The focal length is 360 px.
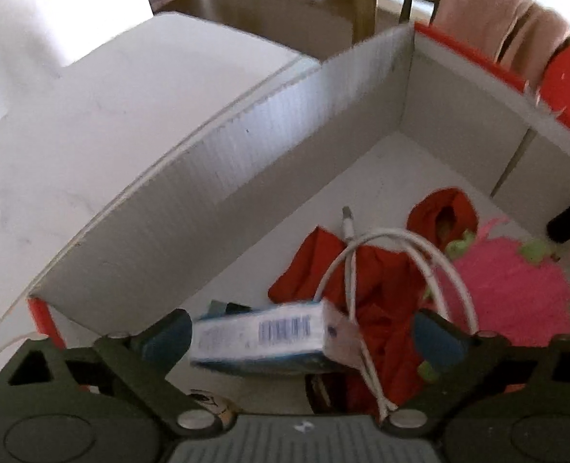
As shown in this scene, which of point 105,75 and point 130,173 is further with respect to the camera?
point 105,75

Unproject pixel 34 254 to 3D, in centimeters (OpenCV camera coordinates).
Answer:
(-22.8, 2.2, 27.0)

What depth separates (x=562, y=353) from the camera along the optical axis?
0.069 meters

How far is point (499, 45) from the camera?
414mm

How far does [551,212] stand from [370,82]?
6.10 inches

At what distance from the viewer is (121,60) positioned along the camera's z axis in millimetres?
395

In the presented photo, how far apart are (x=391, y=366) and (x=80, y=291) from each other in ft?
0.543

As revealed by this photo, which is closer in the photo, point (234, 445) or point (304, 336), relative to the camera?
point (234, 445)

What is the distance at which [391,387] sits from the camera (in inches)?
6.79

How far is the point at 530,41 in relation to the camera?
373mm

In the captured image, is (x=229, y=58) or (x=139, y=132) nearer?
(x=139, y=132)

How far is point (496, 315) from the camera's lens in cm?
13.6

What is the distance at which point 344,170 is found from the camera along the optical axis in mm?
274

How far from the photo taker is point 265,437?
0.056 m

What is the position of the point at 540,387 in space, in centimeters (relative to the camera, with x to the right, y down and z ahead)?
(5.5, 3.4, 5.8)

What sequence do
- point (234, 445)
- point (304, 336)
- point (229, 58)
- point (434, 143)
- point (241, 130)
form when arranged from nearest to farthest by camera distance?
point (234, 445) < point (304, 336) < point (241, 130) < point (434, 143) < point (229, 58)

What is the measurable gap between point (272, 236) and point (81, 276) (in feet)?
0.444

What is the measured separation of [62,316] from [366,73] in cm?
22.1

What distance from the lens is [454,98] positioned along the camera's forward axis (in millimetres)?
214

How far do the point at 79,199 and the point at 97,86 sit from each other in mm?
174

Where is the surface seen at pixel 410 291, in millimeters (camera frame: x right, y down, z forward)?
(73, 35, 200)

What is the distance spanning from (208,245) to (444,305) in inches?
5.42

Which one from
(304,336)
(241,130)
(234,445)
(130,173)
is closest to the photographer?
(234,445)
